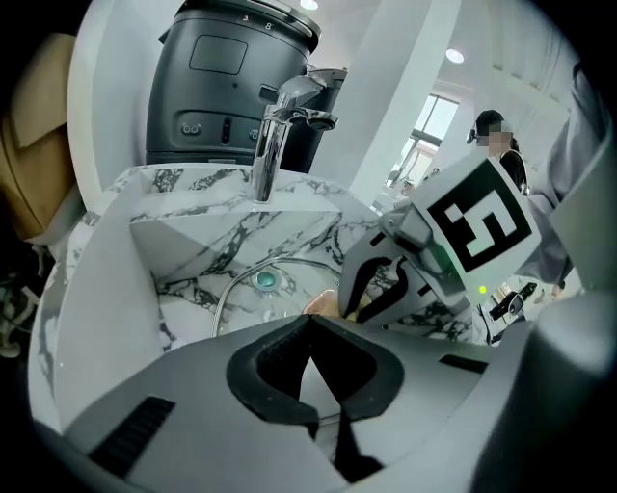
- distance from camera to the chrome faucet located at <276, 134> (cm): 17.6
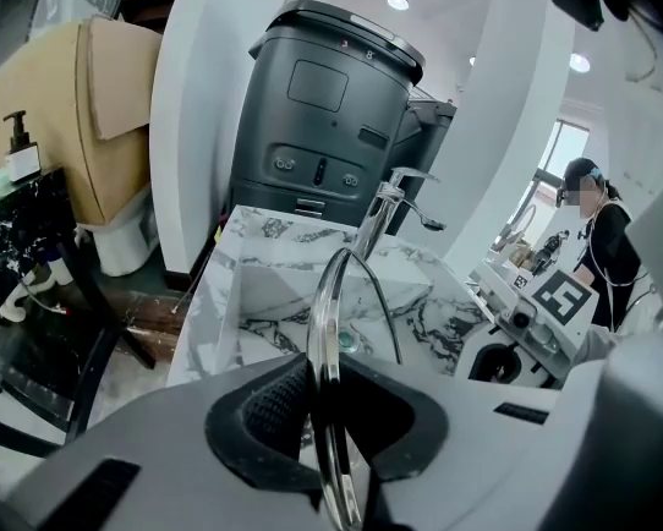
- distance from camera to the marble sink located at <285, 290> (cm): 29.9
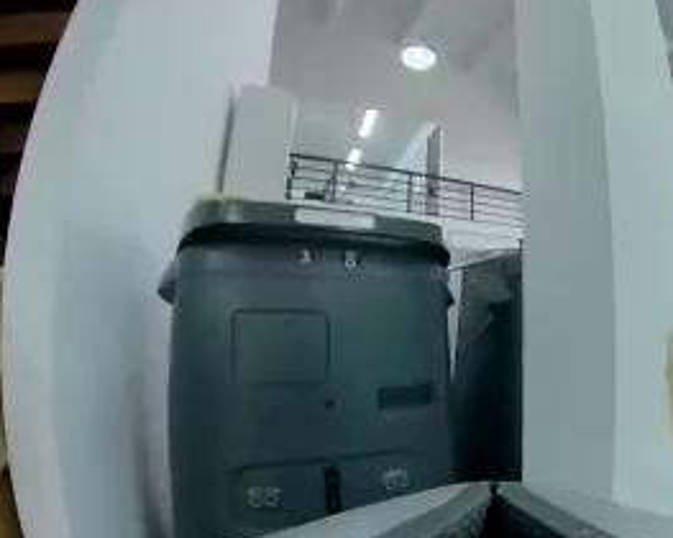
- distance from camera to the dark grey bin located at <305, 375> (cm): 72.0
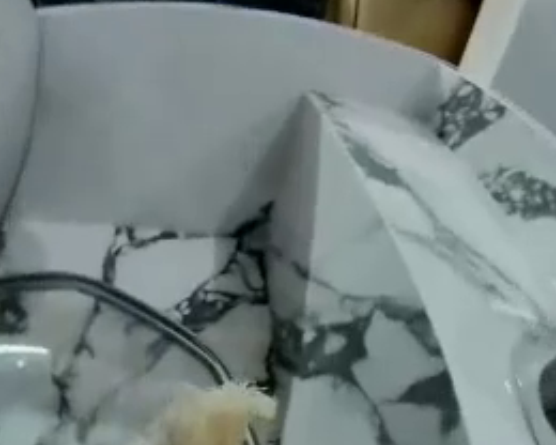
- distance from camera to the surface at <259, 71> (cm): 20.7
